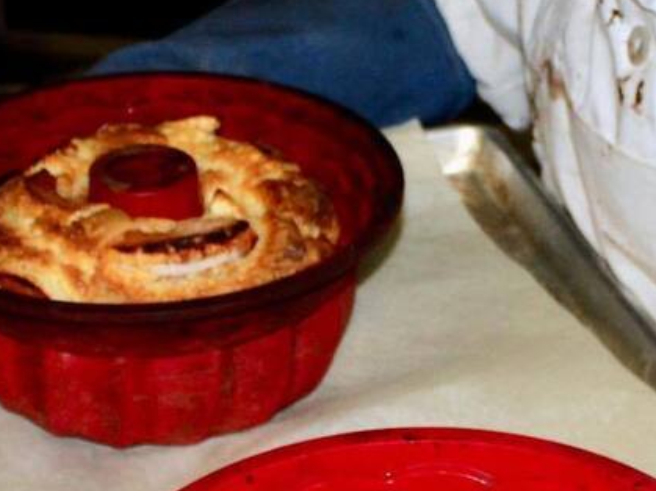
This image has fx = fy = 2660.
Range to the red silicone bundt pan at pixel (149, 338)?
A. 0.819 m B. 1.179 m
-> B
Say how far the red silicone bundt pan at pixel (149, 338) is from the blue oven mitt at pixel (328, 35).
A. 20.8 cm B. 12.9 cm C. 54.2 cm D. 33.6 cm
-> D
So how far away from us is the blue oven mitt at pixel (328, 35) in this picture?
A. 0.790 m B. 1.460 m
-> B
